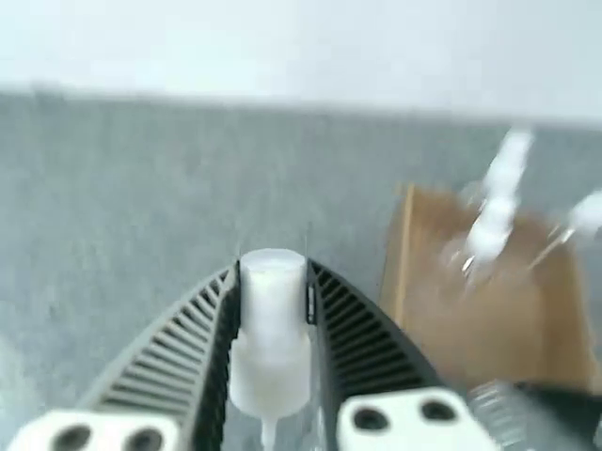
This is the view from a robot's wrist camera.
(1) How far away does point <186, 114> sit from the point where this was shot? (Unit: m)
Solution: 0.53 metres
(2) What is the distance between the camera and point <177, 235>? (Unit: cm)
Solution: 41 centimetres
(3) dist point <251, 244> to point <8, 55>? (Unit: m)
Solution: 0.38 metres
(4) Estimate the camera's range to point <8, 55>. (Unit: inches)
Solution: 20 inches
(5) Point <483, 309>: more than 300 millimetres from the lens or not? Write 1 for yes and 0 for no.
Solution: 1
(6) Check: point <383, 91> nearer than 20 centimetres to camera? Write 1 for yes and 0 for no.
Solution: 0
